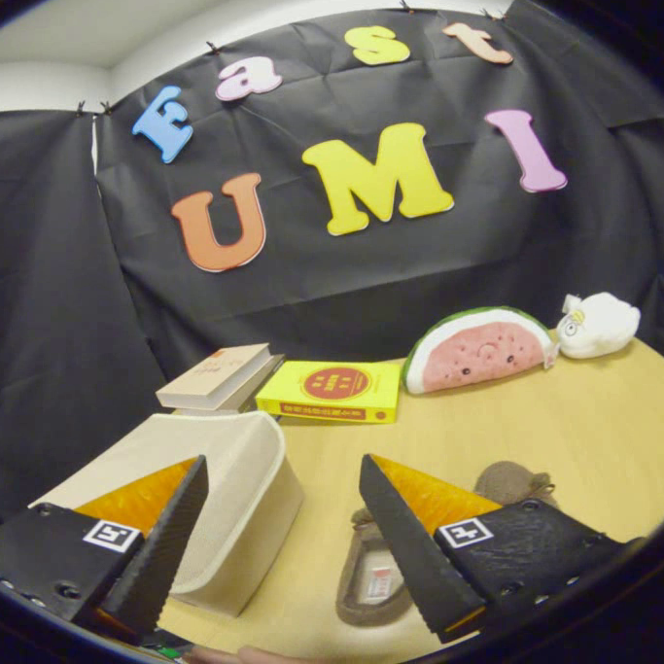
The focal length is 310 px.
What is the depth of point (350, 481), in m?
0.367
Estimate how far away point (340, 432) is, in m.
0.505
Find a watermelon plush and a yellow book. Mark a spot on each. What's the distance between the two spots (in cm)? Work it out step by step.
Watermelon plush: at (489, 341), depth ≈ 48.2 cm
Yellow book: at (311, 390), depth ≈ 56.8 cm
Gap across the image ≈ 33.5 cm
Depth gap = 56.8 − 48.2 = 8.6 cm
Distance = √(gap across the image² + depth gap²) = √(33.5² + 8.6²) = 34.6 cm
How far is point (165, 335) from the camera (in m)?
1.116
